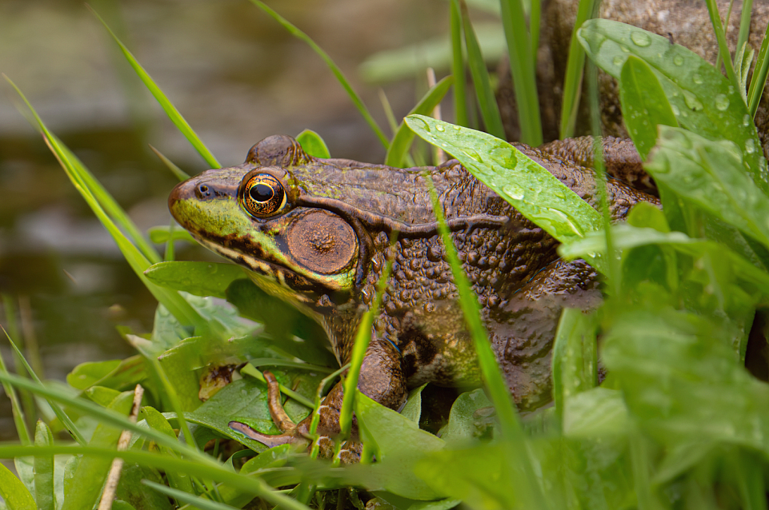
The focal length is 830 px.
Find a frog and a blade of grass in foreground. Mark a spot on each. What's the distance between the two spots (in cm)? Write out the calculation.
Frog: at (399, 227), depth ~ 15.3 cm
Blade of grass in foreground: at (360, 354), depth ~ 11.3 cm
Difference in the image plane ~ 2.0 cm
Depth difference = 15.3 - 11.3 = 4.0 cm
Distance = sqrt(difference in the image plane**2 + depth difference**2) = sqrt(2.0**2 + 4.0**2) = 4.5 cm
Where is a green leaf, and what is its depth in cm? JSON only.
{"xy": [513, 178], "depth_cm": 12.8}
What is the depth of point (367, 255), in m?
0.16
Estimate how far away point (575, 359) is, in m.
0.11
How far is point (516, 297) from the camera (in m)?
0.14
